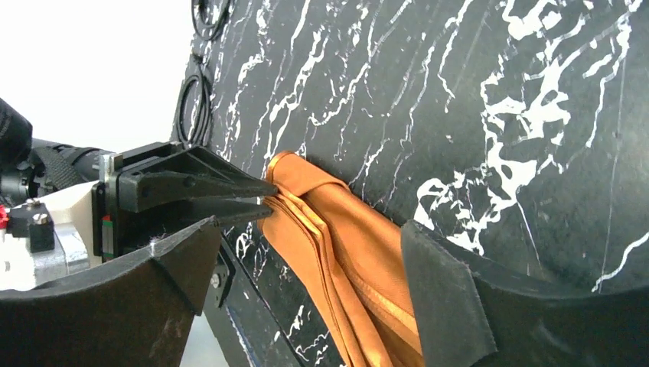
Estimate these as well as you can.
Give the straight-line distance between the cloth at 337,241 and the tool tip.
0.123 m.
